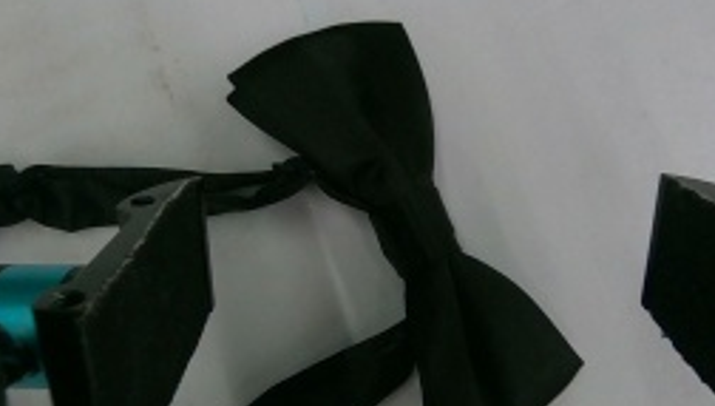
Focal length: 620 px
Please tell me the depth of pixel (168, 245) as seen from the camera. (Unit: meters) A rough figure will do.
~0.08 meters
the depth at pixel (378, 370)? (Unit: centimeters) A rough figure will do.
~13 centimeters
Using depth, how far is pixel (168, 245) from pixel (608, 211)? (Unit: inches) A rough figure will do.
~4 inches
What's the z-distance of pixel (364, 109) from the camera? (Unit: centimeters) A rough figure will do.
~14 centimeters
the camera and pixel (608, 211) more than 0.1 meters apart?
Yes
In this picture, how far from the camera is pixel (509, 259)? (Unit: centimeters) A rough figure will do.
~15 centimeters
